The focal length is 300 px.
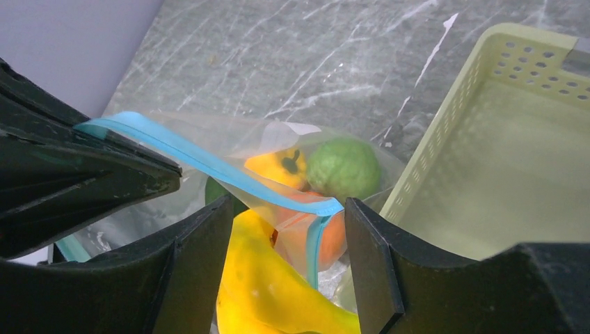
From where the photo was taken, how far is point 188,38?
52.9cm

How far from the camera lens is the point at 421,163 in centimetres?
28.7

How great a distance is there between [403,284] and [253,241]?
12.1 cm

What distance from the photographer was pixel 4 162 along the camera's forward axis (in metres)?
0.111

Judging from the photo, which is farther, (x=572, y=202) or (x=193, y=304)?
(x=572, y=202)

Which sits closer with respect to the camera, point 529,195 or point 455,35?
point 529,195

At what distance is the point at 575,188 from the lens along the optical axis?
28.3 centimetres

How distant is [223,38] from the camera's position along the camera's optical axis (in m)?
0.495

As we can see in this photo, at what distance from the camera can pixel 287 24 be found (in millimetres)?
450

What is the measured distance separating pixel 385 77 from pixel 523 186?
192 millimetres

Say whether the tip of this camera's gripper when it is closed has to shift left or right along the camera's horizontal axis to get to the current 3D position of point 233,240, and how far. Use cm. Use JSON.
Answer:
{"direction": "left", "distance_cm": 3.3}

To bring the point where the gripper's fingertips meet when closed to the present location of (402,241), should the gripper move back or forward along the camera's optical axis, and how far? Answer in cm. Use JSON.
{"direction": "back", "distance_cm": 6.2}

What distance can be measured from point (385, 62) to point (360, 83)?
0.038 metres

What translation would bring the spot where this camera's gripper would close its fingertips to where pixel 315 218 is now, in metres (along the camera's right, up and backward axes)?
(0.013, -0.007, 0.000)

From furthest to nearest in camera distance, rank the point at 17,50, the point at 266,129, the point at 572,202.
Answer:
the point at 17,50
the point at 266,129
the point at 572,202

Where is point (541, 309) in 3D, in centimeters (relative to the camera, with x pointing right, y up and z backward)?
(2.7, -1.6, -3.3)

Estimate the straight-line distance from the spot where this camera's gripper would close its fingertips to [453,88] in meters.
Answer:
0.199

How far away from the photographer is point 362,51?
0.394 meters

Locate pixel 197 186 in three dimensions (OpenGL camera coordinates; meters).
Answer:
(-0.157, -0.032, -0.458)

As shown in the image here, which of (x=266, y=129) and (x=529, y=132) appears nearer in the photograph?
(x=529, y=132)

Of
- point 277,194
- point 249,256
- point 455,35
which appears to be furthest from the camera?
point 455,35

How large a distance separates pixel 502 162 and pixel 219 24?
1.511 ft

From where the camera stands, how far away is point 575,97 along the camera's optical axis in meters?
0.279

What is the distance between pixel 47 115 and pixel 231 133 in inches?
13.22

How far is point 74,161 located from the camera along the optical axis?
0.409 feet

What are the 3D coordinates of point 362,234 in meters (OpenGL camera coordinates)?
(0.021, -0.024, -0.105)

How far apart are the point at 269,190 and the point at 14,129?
0.095 meters
